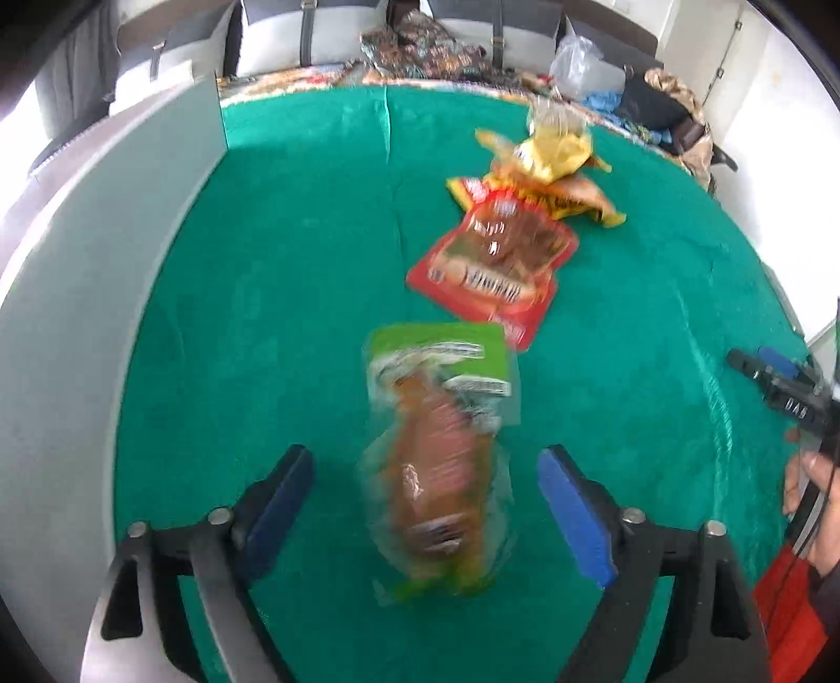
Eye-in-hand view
Q1. For someone behind the camera facing the same way, is the green cloth at (290, 257) on their left-hand side?
(A) no (B) yes
A1. (B)

Q2. Which way should I slide the picture under the crop box to centre the green cloth at (290, 257), right or left?
(A) right (B) left
A2. (A)

